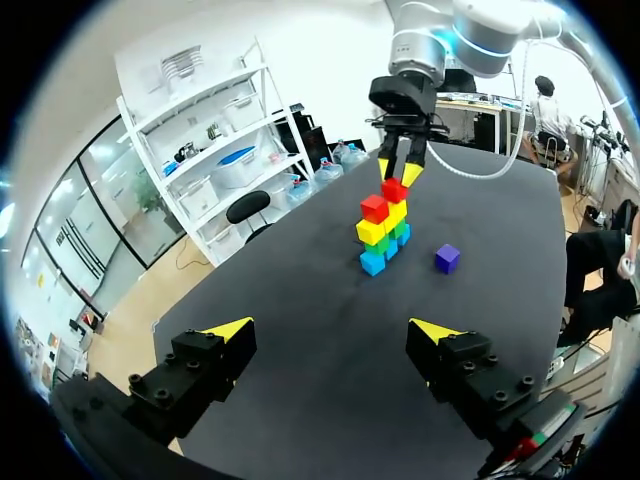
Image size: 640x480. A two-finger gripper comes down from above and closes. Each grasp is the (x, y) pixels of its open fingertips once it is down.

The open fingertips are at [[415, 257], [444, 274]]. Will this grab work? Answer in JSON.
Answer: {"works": false, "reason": "finger_hits_object"}

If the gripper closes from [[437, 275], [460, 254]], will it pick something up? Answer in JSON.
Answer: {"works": true}

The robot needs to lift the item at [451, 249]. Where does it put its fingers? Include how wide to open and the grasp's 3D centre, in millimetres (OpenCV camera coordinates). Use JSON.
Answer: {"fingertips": [[431, 255], [459, 273]], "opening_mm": 62, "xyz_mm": [191, 33, 311]}

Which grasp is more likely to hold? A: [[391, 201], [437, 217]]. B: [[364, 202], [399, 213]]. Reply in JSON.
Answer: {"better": "B", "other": "finger_hits_object"}

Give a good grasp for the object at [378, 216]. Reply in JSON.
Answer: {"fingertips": [[358, 214], [412, 200]]}

